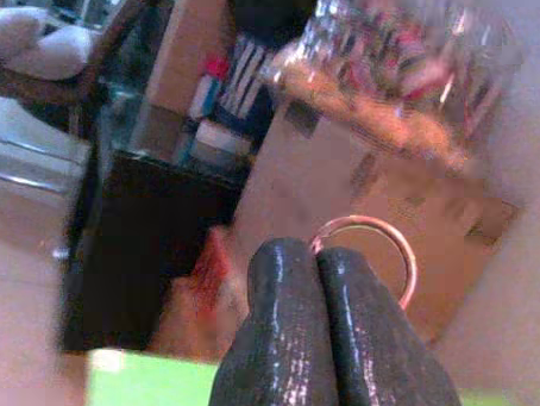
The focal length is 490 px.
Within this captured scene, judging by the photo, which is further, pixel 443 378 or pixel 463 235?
pixel 463 235

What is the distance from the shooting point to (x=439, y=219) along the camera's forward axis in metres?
0.71

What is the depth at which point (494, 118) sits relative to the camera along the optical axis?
0.86 m

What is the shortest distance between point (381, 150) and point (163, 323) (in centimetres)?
64.1

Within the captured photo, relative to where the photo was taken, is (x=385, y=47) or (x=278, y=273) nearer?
(x=278, y=273)

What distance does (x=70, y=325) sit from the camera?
100.1cm

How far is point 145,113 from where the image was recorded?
114.6cm

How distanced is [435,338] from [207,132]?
0.68 m

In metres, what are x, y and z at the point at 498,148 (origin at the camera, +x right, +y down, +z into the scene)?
(0.413, -0.097, 0.842)

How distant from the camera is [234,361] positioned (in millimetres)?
64

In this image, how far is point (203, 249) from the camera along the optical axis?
1018 mm

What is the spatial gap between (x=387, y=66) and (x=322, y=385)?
2.384ft

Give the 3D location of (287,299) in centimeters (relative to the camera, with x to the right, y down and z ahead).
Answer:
(0.3, 1.5, 7.1)

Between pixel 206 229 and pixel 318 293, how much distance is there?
0.94 m

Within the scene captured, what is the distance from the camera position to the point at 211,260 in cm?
96.4

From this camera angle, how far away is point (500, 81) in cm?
81.9

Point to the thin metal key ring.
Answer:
(366, 255)

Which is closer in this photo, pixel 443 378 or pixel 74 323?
pixel 443 378
